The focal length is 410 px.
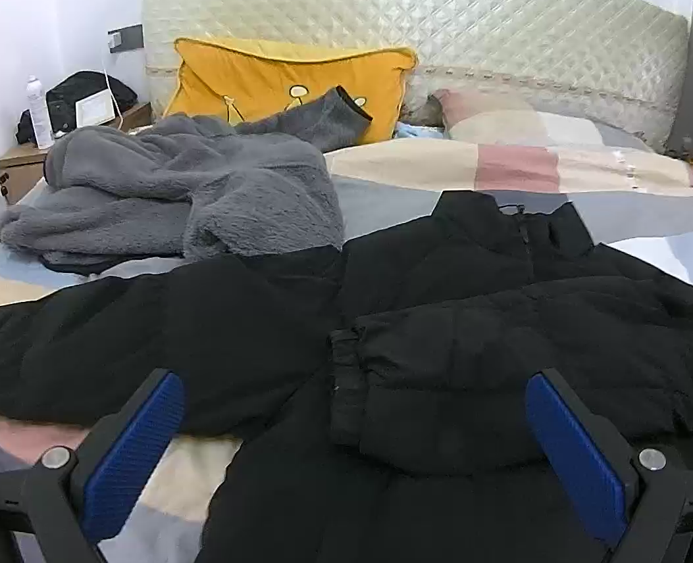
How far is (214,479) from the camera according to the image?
294mm

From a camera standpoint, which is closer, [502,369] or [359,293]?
[502,369]

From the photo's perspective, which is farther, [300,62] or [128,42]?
[128,42]

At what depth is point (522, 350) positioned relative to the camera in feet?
0.99

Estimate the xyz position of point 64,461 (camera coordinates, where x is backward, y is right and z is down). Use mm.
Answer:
(-66, -61, 40)

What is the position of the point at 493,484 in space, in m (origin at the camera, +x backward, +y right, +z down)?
(-0.252, 0.104, 0.148)

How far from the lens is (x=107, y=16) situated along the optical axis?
0.98m

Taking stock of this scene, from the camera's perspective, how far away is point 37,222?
1.544 feet

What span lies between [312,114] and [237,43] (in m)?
0.34

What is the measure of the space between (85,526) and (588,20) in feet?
4.39

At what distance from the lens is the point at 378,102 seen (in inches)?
34.40

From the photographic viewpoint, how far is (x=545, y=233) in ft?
1.54

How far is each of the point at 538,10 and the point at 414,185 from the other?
73.1 centimetres

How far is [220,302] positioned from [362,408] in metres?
0.17

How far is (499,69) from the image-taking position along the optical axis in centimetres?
96.0

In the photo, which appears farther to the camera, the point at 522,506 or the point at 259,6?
the point at 259,6

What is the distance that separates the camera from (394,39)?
943 millimetres

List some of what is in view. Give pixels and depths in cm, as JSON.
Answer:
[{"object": "nightstand", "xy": [29, 158], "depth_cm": 87.4}, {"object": "quilted headboard", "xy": [424, 13], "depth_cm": 89.6}, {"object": "grey fleece garment", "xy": [174, 197], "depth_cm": 54.5}, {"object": "black puffer jacket", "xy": [490, 348], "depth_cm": 30.4}, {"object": "yellow pillow", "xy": [286, 85], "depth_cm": 90.6}]
